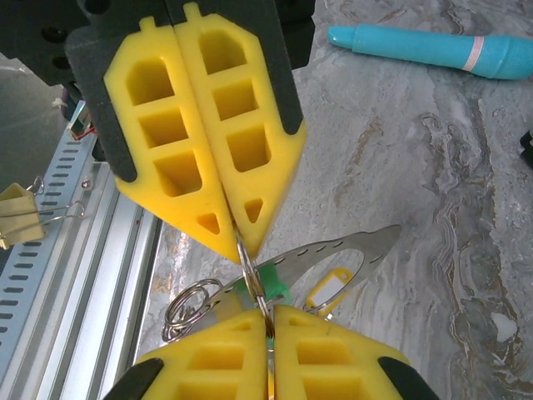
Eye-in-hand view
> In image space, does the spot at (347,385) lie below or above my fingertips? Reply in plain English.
The spot at (347,385) appears below the fingertips in the camera image.
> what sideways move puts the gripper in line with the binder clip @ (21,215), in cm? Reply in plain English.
Lining my fingers up with the binder clip @ (21,215) takes a sideways move of 21.3 centimetres left.
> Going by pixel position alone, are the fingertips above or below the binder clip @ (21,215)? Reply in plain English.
In the picture, the fingertips are below the binder clip @ (21,215).
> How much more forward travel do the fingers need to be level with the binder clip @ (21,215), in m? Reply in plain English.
The forward offset of the binder clip @ (21,215) from the gripper's fingertips along the gripper's pointing direction is 0.177 metres.
